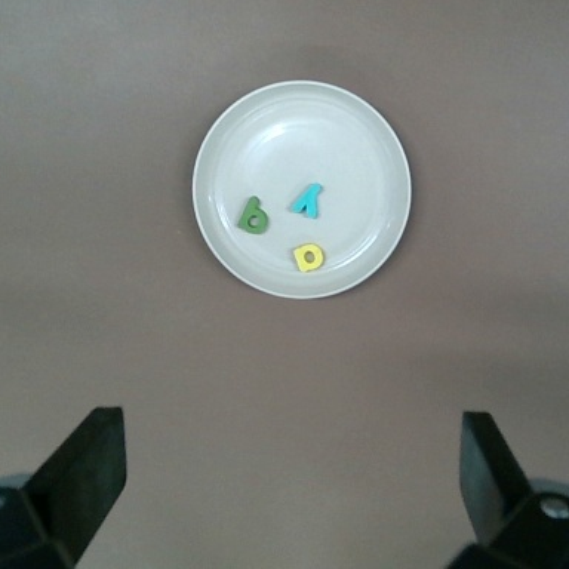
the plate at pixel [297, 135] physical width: 196 millimetres.
